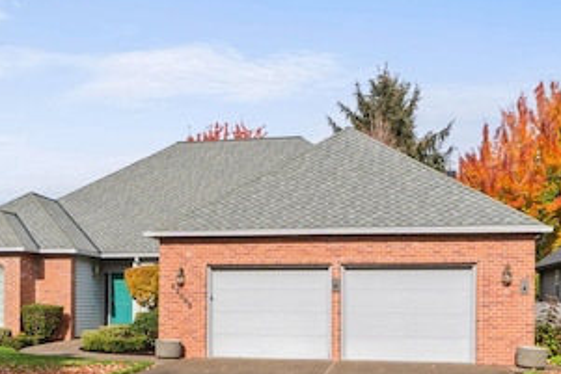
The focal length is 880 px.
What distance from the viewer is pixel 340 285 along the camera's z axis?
22170 mm

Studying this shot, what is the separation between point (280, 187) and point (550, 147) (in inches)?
755

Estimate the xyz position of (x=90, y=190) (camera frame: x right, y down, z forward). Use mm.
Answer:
(-7527, 148, 34464)

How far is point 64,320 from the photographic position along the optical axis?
28.7m

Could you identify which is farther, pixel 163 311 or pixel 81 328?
pixel 81 328

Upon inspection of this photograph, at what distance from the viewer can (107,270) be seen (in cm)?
3143

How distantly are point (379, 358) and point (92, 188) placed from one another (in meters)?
16.7

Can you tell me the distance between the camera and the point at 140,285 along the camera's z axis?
2745cm

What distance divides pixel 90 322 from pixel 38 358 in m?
9.27

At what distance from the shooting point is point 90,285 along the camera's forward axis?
30.5 meters

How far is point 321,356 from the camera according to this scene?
22.0m

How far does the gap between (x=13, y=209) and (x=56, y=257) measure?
3.58 metres

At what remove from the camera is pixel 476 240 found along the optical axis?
21.8m

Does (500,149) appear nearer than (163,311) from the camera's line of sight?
No

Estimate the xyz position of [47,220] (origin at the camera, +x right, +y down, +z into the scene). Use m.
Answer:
(-8.20, 1.18, 30.49)

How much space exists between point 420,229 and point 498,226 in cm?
183

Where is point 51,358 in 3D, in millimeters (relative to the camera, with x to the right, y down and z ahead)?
(-5681, 4253, 21349)

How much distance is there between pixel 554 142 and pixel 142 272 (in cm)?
2079

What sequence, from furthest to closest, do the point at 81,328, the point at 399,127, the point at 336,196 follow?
the point at 399,127 > the point at 81,328 > the point at 336,196

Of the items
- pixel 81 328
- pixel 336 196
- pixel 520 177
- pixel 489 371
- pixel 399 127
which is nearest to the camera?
pixel 489 371

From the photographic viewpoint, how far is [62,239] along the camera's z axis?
2931 cm

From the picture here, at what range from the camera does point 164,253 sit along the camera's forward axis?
23.2m

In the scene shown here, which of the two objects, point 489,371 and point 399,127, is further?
point 399,127
